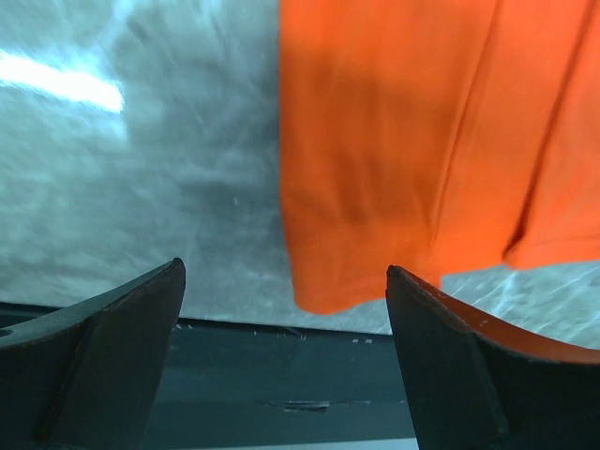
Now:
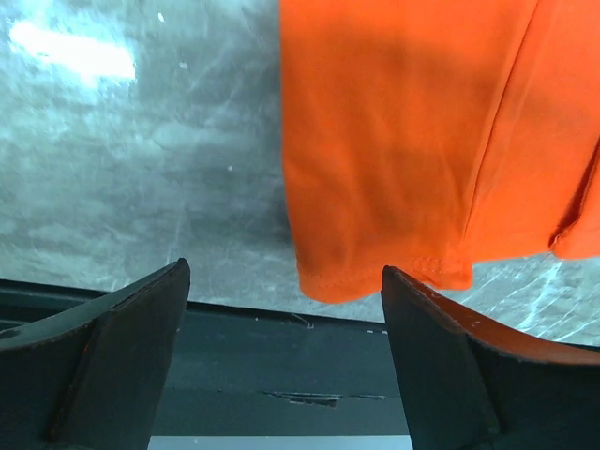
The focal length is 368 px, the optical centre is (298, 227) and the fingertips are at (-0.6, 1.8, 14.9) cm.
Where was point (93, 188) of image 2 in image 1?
[117, 220]
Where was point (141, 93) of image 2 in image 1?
[163, 141]
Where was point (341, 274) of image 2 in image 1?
[331, 287]
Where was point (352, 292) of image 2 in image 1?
[341, 304]
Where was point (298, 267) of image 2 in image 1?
[293, 283]
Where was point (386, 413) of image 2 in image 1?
[373, 418]
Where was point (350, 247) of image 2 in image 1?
[337, 263]
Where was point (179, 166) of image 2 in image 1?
[193, 200]
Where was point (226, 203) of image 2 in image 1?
[231, 231]
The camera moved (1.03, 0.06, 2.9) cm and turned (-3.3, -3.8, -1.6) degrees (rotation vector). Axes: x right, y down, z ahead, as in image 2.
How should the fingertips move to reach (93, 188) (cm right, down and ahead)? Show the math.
Same point in image 1: (117, 220)
Lens distortion: small
Corrected for the turn = (117, 220) rotated by (3.3, 3.8, 1.6) degrees = (146, 195)
Shift in x = 146 - 93 = 53 px
Pixels from centre = 146 - 298 = -152 px
Depth = (focal length · move right - pixels from centre · move ahead) / shift = (368 · 1.03 - (-152) · 2.9) / 53 = (379.04 - (-440.8)) / 53 = 819.84 / 53 = 15.5 cm
Right of the camera = (x - centre x) · depth / focal length = (93 - 298) · 15.5 / 368 = -8.6 cm
Down from the camera = (y - centre y) · depth / focal length = (188 - 227) · 15.5 / 368 = -1.6 cm
Offset = (right, down, depth) - fingertips = (-8.6, -1.6, 15.5) - (-0.6, 1.8, 14.9) = (-8.0, -3.4, 0.6) cm
Is that point where the fingertips would close? no
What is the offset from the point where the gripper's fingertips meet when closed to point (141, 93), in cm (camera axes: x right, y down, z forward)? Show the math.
Same point in image 1: (163, 141)
Lens distortion: small
Corrected for the turn = (163, 141) rotated by (3.3, 3.8, 1.6) degrees = (191, 117)
Shift in x = 191 - 141 = 50 px
Pixels from centre = 191 - 298 = -107 px
Depth = (focal length · move right - pixels from centre · move ahead) / shift = (368 · 1.03 - (-107) · 2.9) / 50 = (379.04 - (-310.3)) / 50 = 689.34 / 50 = 13.8 cm
Right of the camera = (x - centre x) · depth / focal length = (141 - 298) · 13.8 / 368 = -5.9 cm
Down from the camera = (y - centre y) · depth / focal length = (93 - 227) · 13.8 / 368 = -5.0 cm
Offset = (right, down, depth) - fingertips = (-5.9, -5.0, 13.8) - (-0.6, 1.8, 14.9) = (-5.3, -6.8, -1.1) cm
Is that point where the fingertips would close? no
